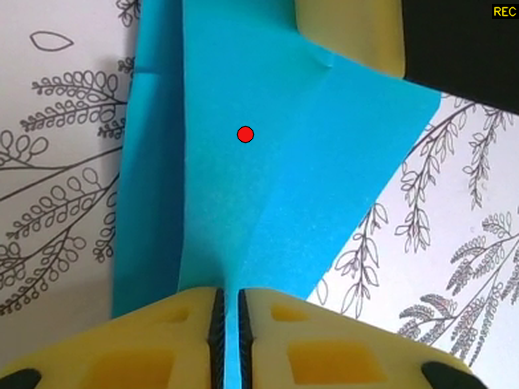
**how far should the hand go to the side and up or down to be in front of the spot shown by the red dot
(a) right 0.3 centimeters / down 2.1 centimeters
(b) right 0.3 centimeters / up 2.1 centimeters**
(b)

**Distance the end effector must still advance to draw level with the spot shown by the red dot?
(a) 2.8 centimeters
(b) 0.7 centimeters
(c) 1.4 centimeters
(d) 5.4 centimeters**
(a)

